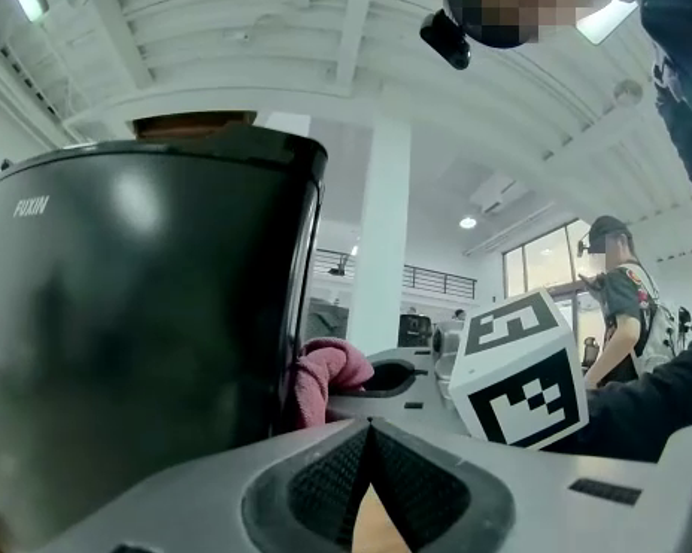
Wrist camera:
the spot at column 361, row 334 camera distance: 0.95 m
the spot at column 467, row 115 range from camera: 1.51 m
the spot at column 391, row 224 or the spot at column 524, row 354 in front: The spot at column 524, row 354
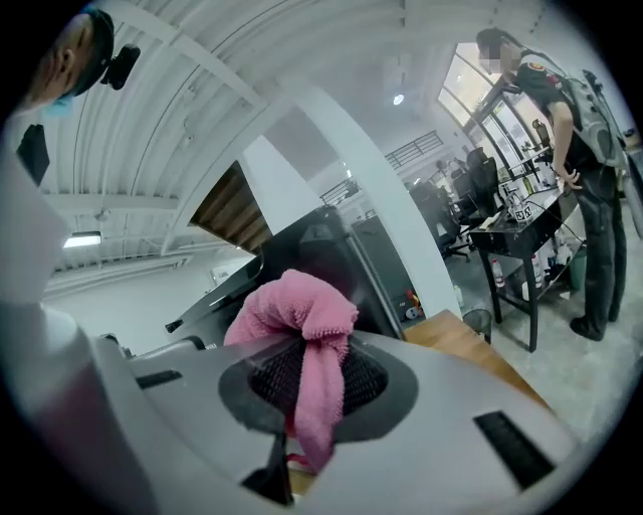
the cloth at pixel column 291, row 303 camera distance: 0.09 m
the spot at column 291, row 213 range from camera: 1.81 m
the spot at column 276, row 180 or the spot at column 451, row 328 in front: The spot at column 451, row 328
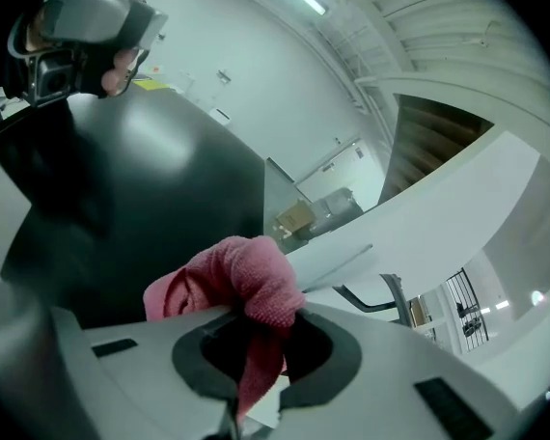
the spot at column 323, row 271 camera distance: 1.18 m
the spot at column 356, row 255 range from camera: 1.02 m
the spot at column 381, row 179 or the spot at column 261, row 130 in front: The spot at column 261, row 130
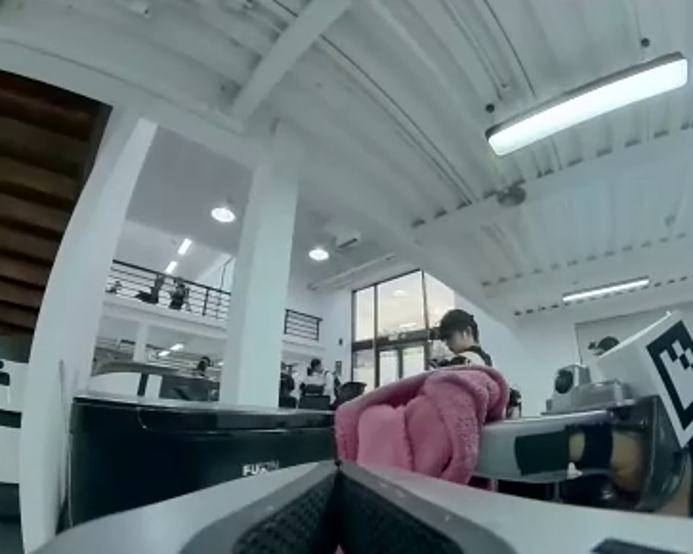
the spot at column 491, row 472 camera distance: 0.12 m
the spot at column 254, row 276 range from camera: 1.40 m
the spot at column 508, row 268 or the cloth at pixel column 428, row 417 in front: The cloth at pixel column 428, row 417
